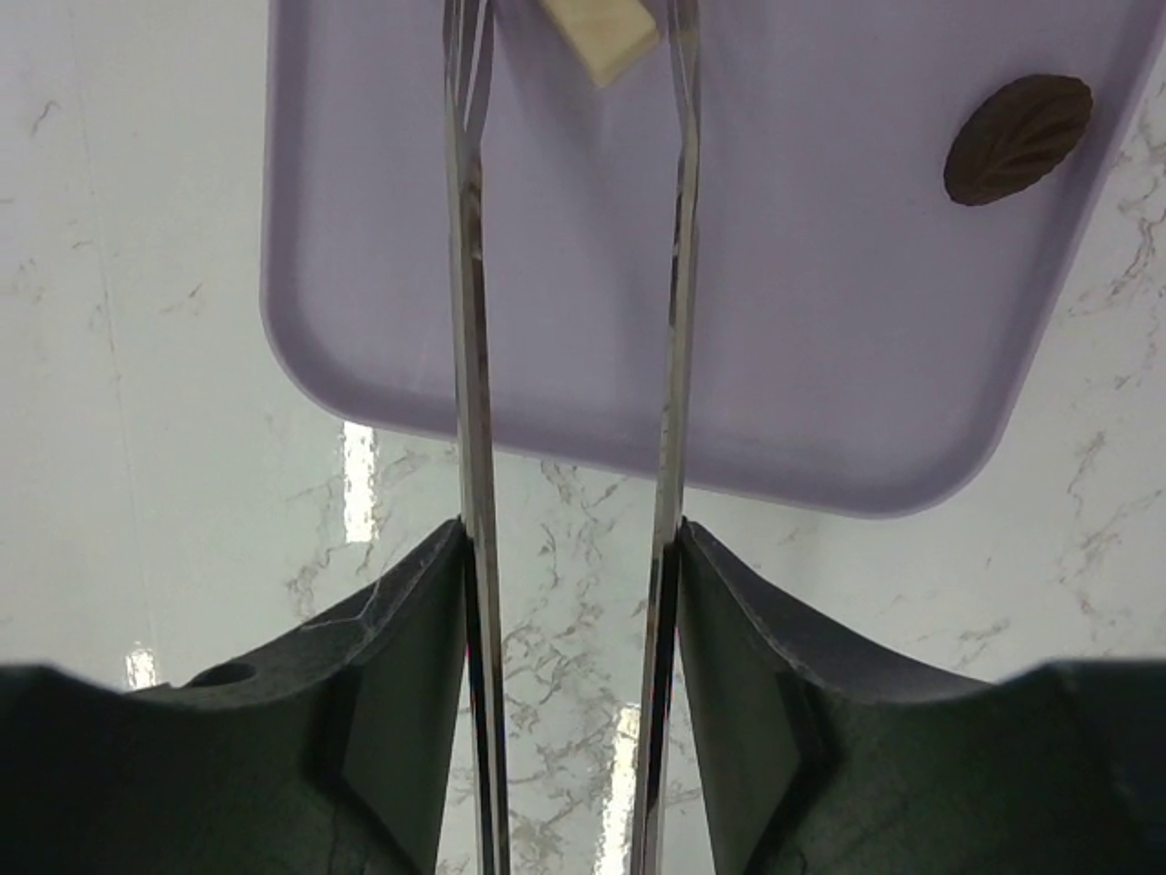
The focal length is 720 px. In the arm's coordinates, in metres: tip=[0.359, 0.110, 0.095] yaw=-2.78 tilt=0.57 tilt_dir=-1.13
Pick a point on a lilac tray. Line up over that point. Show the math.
Lilac tray: pixel (871, 310)
Going straight down, the gripper lands at: (584, 430)
Gap right in the image ≈ 0.085 m
Gap up in the image ≈ 0.038 m
Image right, in the arm's axes = (cos(yaw), sin(yaw)) = (cos(-2.78), sin(-2.78)) = (-0.935, -0.354)
Image up, in the arm's axes = (-sin(yaw), cos(yaw)) = (0.354, -0.935)
Move = gap right · image right + gap up · image up = 0.085 · (-0.935, -0.354) + 0.038 · (0.354, -0.935) = (-0.066, -0.066) m
Target = tip + move = (0.359, 0.110) + (-0.066, -0.066) = (0.293, 0.044) m
Distance to move = √((-0.066)² + (-0.066)²) = 0.093 m
Lined up before the move (within 0.02 m)? 0.093 ≥ 0.02, so no
